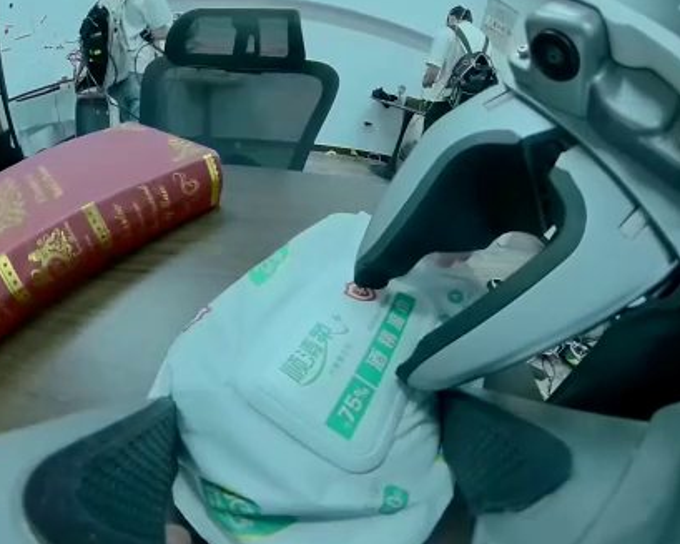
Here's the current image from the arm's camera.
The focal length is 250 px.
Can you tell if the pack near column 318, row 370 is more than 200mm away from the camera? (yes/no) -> No
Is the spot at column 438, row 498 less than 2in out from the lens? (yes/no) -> No
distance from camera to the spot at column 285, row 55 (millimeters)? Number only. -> 502
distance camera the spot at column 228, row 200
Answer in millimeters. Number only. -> 223
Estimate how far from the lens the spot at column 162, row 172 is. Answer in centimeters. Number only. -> 14.8
